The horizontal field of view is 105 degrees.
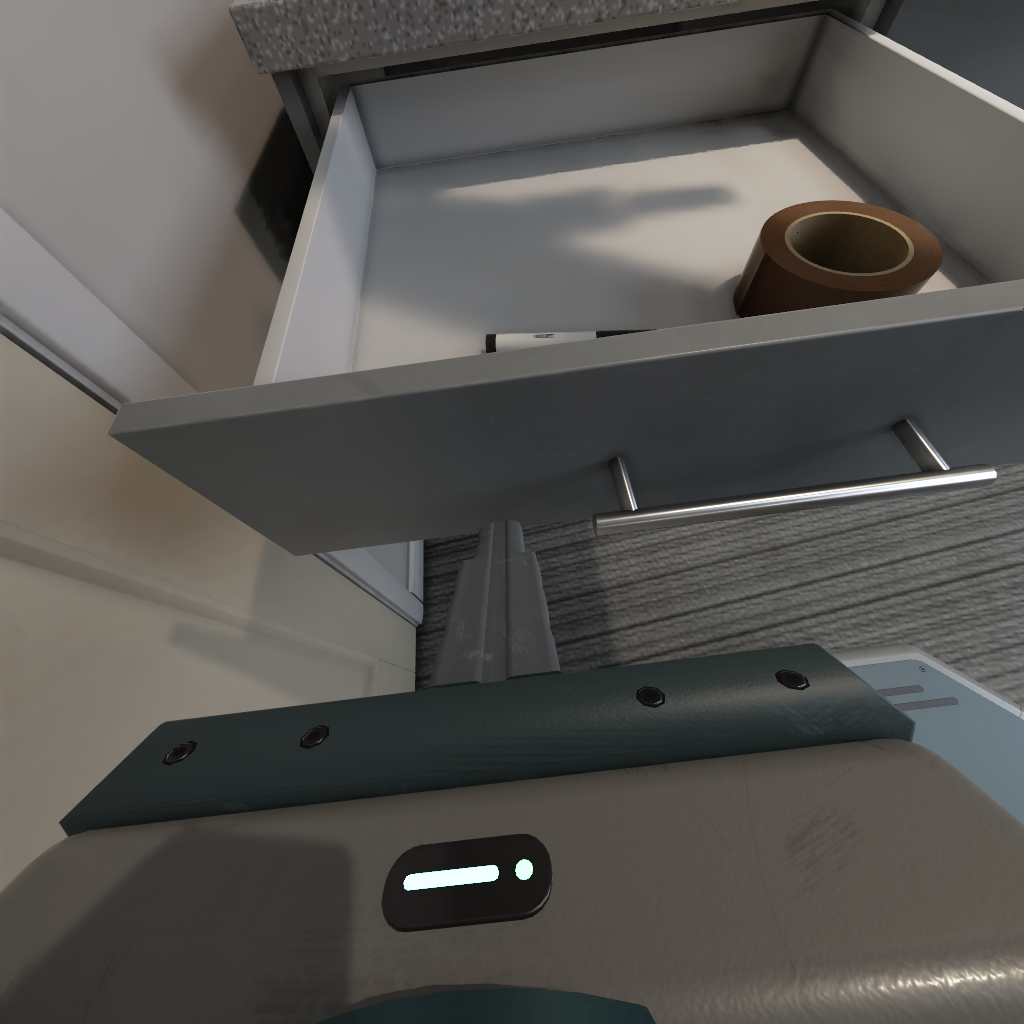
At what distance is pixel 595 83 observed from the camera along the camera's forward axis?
17.87 inches

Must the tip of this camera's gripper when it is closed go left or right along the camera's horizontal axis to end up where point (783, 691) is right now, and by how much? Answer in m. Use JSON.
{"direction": "right", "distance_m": 0.050}

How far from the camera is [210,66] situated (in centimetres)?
45.7

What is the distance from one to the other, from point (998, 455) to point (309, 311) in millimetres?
479

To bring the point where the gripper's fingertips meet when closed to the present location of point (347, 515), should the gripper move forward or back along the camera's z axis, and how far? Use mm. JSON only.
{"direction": "forward", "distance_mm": 35}

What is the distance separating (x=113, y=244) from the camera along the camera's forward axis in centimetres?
30.9

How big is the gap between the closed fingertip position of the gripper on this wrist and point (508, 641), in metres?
0.105

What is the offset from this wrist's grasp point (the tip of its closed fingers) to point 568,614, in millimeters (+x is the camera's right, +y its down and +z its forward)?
(145, 237, 761)

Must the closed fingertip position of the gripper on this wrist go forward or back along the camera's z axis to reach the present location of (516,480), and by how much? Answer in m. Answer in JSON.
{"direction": "forward", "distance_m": 0.021}

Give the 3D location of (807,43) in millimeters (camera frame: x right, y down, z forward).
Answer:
(335, -532, 444)

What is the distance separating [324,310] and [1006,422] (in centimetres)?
44.6

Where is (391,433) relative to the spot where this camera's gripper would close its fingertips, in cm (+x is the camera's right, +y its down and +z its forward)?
(-5.1, -5.3, -2.6)

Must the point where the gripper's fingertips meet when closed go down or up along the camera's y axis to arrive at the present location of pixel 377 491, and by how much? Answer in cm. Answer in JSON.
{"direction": "up", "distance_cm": 2.8}

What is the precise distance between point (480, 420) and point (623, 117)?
0.559 metres

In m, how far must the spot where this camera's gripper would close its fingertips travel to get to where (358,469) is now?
0.084

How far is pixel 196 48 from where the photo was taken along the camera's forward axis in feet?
1.432

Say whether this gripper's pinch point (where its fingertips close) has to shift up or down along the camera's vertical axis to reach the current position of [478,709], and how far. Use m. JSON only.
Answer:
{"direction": "down", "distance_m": 0.018}

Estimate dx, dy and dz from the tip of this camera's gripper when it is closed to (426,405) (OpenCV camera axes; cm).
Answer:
(-3.2, -6.2, -3.9)

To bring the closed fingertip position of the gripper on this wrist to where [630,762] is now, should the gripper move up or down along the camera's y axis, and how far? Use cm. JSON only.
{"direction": "down", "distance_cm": 2.0}

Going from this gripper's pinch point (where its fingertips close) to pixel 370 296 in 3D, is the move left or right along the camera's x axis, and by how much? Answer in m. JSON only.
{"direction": "left", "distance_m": 0.131}
